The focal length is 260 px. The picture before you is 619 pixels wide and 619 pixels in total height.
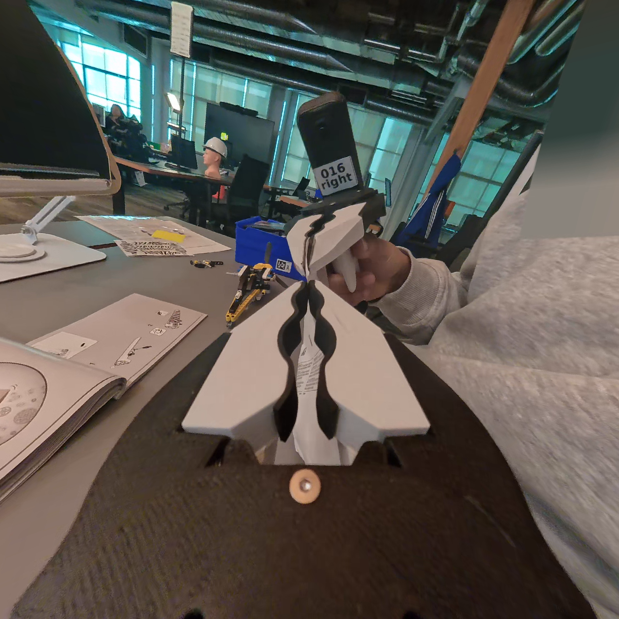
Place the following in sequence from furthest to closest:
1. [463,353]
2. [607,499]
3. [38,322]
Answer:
[38,322] → [463,353] → [607,499]

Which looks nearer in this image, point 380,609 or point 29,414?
point 380,609

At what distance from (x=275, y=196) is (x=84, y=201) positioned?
274.1cm

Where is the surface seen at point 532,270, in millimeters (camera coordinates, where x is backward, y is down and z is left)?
(-222, -33, -190)

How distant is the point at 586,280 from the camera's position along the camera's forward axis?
0.178 meters

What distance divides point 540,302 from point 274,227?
2.062 feet

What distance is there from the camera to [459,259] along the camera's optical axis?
182.8cm

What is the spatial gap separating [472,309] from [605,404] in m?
0.156

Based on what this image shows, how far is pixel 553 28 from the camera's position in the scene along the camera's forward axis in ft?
7.144

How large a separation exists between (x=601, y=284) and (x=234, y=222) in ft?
9.172

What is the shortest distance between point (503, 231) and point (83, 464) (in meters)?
0.439

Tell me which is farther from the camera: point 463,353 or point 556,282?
point 463,353

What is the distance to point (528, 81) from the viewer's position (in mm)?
3003

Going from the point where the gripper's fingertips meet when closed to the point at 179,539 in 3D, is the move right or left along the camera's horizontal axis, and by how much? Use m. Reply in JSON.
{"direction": "left", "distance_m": 0.022}

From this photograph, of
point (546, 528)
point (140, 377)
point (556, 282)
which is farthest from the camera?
point (140, 377)

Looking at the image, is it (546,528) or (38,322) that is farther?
(38,322)

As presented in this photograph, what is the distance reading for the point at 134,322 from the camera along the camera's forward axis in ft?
1.197

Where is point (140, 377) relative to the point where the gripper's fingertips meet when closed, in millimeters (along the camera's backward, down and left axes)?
(-136, 90, 187)

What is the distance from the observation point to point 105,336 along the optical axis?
1.065 feet

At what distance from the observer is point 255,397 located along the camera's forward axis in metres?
0.072

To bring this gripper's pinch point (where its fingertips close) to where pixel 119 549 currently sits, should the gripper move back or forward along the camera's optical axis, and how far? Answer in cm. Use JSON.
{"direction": "back", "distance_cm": 11.0}

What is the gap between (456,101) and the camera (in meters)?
3.541

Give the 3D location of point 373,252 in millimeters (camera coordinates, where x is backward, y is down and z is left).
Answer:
(-265, -58, -65)

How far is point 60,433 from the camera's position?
20.5cm

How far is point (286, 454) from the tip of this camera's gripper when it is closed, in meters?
0.188

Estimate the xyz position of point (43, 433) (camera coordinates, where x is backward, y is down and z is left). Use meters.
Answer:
(-0.197, 0.094, 0.202)

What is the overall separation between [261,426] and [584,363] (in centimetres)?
21.1
